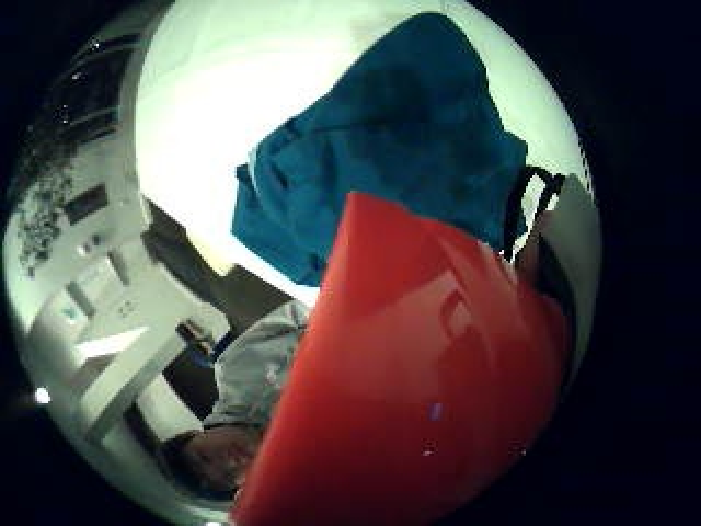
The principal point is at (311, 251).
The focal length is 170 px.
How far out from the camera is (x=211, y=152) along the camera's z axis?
244 millimetres

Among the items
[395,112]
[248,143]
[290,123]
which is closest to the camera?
[395,112]

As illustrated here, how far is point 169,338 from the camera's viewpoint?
194.1 cm

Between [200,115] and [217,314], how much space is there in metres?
2.851

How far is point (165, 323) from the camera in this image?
2065 millimetres

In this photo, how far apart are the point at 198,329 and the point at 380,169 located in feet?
9.770

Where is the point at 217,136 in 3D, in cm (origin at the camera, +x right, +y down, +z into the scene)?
(-15.3, -18.9, 22.3)

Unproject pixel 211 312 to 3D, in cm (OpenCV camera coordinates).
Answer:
(-161.0, 99.2, 240.7)

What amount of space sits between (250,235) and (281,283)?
0.122 m

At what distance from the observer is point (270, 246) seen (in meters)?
0.257

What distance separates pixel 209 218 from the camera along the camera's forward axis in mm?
337

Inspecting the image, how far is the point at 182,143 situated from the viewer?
0.263 metres

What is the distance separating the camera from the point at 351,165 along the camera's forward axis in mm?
128

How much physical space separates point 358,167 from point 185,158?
1.215 feet

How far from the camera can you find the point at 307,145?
13.3cm

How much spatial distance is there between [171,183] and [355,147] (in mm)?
469

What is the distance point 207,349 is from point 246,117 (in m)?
3.108

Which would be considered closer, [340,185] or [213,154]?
[340,185]

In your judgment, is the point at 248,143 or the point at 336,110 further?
the point at 248,143

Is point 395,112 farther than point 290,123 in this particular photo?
No

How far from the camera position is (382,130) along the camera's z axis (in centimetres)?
10.7

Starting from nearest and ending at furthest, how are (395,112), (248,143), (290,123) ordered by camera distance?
(395,112)
(290,123)
(248,143)

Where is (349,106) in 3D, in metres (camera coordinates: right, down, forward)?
(0.030, -0.115, 0.105)
